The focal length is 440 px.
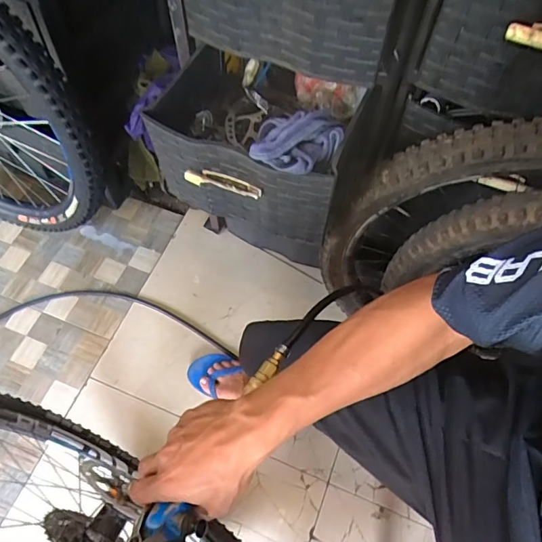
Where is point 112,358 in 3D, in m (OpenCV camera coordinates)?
(-0.386, 0.213, 1.075)

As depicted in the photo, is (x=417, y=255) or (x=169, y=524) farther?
(x=417, y=255)

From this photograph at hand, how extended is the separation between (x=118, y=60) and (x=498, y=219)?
0.925 m

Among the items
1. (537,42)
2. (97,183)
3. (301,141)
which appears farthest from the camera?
(97,183)

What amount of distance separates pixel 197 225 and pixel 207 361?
15.47 inches

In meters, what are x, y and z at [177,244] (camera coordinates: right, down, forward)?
(-0.257, -0.073, 1.213)

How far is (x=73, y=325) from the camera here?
3.644 feet

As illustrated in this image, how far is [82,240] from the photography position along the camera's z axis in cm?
123.0

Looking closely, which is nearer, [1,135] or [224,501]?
[224,501]

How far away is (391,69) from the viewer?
2.050ft

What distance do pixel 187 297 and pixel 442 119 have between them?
0.743 metres

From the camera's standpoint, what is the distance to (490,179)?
0.628 m

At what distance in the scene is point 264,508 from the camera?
924 millimetres

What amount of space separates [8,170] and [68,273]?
29.2 cm

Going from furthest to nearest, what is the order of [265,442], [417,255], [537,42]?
[417,255] → [537,42] → [265,442]

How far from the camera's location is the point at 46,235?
122.6 centimetres

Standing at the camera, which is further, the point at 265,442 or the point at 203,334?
the point at 203,334

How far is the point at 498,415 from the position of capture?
471 millimetres

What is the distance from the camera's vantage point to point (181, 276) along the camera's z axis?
1.168 metres

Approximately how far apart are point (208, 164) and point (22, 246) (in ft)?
2.665

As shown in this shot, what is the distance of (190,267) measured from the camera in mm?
1180

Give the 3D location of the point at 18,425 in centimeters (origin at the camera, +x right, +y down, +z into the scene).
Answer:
(-43.6, 26.6, 76.5)

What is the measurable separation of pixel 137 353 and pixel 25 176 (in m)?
0.513
